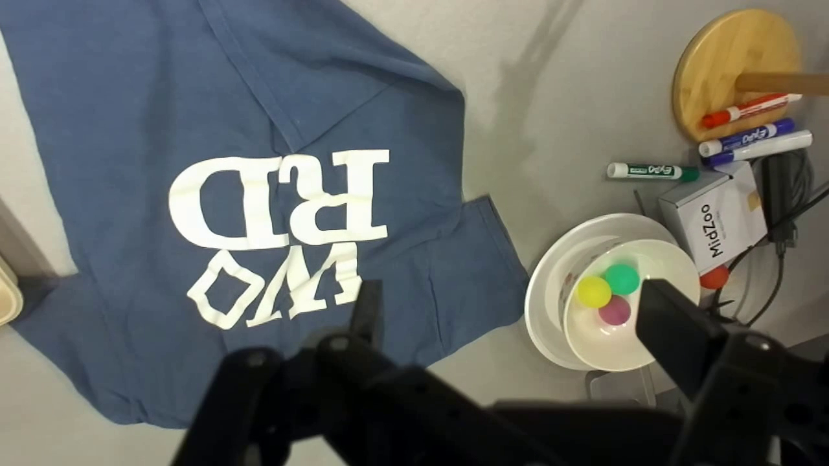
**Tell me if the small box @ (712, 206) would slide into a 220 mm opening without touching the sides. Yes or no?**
Yes.

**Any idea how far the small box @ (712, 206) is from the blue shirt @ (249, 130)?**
Straight-line distance, the small box @ (712, 206) to the blue shirt @ (249, 130): 576 mm.

